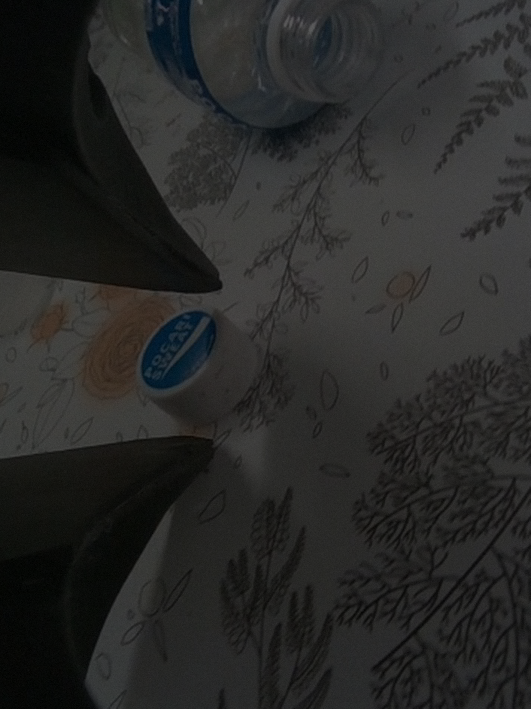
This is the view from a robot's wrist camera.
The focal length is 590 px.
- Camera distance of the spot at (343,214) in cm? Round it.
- Approx. 17cm
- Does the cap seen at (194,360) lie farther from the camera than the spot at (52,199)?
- Yep
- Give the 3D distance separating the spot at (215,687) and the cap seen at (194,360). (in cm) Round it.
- Approx. 7cm
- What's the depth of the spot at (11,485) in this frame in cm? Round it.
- Approx. 9cm
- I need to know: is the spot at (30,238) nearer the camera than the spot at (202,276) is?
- Yep
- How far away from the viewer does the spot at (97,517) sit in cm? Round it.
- Approx. 7cm
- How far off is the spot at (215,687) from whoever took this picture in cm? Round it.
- Approx. 11cm
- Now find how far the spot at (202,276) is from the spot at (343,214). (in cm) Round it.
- Approx. 6cm
